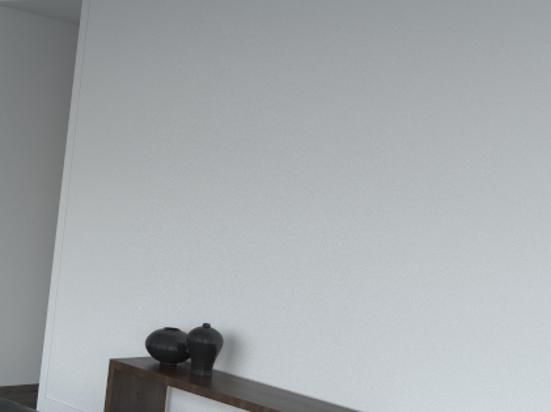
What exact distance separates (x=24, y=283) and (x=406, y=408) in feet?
11.1

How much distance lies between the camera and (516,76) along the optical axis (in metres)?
4.70

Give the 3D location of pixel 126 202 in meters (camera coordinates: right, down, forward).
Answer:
(-0.79, -0.02, 6.12)

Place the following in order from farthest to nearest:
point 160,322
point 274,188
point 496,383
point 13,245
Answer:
1. point 13,245
2. point 160,322
3. point 274,188
4. point 496,383

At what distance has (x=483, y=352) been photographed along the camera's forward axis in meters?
4.75

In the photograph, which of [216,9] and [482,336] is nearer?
[482,336]

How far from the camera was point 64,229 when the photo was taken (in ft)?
21.1

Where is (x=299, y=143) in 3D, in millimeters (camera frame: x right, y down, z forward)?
(107, -291, 5389)

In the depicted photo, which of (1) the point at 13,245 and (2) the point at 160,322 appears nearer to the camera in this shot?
(2) the point at 160,322

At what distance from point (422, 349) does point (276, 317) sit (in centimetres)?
78

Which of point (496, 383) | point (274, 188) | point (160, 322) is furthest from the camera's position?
point (160, 322)

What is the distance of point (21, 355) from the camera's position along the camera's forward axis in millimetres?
7585

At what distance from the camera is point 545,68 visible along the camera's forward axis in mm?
4627

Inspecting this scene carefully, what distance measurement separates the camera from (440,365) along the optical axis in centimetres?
487

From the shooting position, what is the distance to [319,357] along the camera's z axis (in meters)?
5.26

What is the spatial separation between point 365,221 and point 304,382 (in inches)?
31.1

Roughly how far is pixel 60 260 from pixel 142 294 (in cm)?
68

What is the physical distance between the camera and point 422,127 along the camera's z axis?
16.3 ft

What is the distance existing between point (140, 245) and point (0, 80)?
1858 millimetres

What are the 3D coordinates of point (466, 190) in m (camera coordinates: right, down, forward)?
(0.77, -0.07, 4.83)

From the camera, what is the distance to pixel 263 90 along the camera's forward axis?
5.54 meters

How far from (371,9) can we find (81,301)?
2.33m

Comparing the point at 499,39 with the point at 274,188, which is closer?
the point at 499,39
